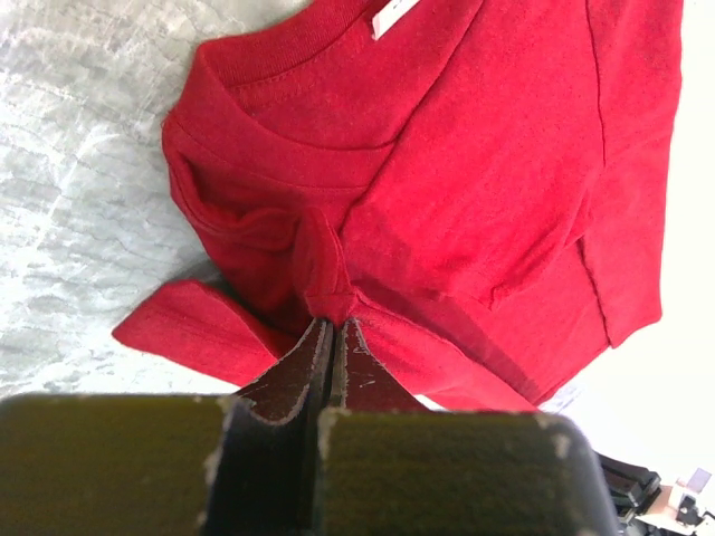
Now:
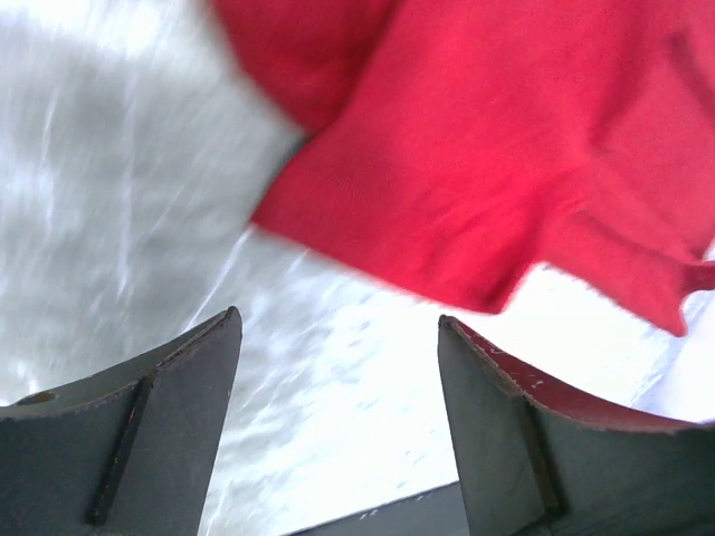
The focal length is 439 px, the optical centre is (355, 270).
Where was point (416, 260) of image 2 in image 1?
hidden
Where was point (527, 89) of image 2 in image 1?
[437, 254]
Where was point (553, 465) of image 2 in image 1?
on the gripper
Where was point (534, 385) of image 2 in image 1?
on the gripper
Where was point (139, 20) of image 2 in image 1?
[92, 137]
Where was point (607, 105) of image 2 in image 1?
[503, 277]
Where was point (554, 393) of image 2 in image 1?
on the gripper
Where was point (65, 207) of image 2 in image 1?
out of view
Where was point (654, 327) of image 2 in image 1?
hidden
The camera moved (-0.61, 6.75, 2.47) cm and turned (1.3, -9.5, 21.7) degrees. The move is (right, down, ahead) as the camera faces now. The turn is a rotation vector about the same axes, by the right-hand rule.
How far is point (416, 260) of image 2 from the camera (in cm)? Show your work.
In image 1: hidden, so can't triangulate
Estimated depth: about 24.5 cm
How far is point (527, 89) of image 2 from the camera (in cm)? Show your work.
In image 1: (437, 254)
Lens distortion: small
Corrected for the turn = (437, 254) rotated by (-1.3, 9.5, -21.7) degrees = (503, 219)
Shift in y = 219 - 89 = 130 px
Pixels from centre = 219 - 270 = -51 px
Depth = (focal length * move down - pixels from centre * move ahead) / shift = (439 * 6.75 - (-51) * 2.47) / 130 = (2963.25 - (-125.97)) / 130 = 3089.22 / 130 = 23.8 cm
